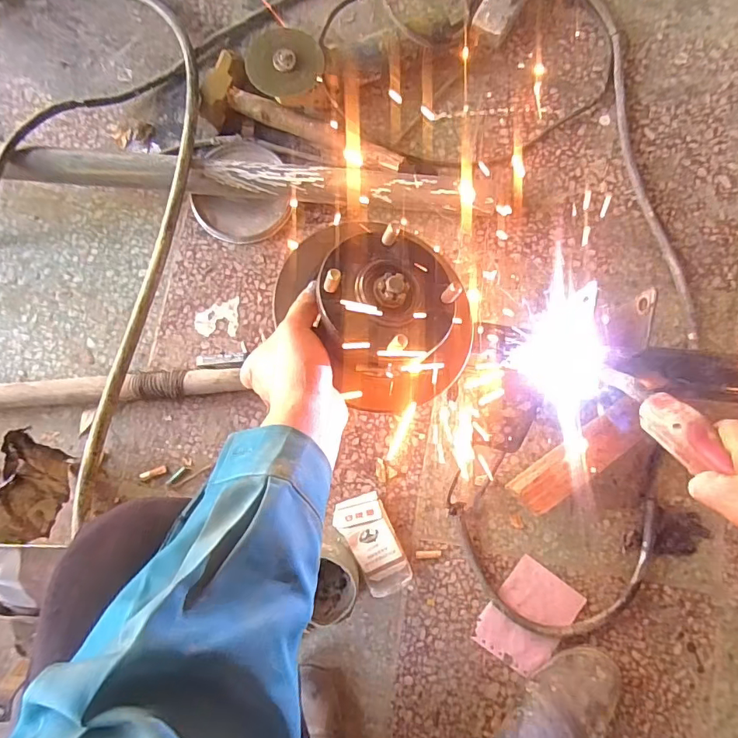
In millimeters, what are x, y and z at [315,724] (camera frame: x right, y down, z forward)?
(-63, 421, 550)

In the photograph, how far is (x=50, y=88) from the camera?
2.385 feet

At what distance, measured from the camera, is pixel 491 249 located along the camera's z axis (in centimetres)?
67.6

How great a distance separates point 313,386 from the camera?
38.1cm

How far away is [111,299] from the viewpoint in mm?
675

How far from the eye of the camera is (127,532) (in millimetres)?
311

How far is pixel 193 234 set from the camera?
686 mm

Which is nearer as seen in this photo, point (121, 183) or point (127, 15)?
point (121, 183)

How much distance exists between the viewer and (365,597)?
60.5 centimetres

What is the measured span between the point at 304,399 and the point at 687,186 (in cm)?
68.5

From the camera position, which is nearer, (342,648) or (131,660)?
(131,660)

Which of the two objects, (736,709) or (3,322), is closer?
(736,709)

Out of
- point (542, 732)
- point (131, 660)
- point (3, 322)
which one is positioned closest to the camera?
point (131, 660)

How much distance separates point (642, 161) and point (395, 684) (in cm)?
81.6

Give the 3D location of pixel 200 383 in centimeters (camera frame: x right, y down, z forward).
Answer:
(-22.4, 1.9, 61.5)

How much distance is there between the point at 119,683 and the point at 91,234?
66.7 centimetres

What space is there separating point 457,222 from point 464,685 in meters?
0.63

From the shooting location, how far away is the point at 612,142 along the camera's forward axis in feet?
2.29

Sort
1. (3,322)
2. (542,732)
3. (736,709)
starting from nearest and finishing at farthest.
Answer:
(542,732) < (736,709) < (3,322)

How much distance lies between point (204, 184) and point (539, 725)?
793 mm

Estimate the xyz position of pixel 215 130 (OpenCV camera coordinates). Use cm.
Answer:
(-22.9, -35.5, 69.3)

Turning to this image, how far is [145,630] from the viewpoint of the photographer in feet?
0.71

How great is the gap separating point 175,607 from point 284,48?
0.67 m
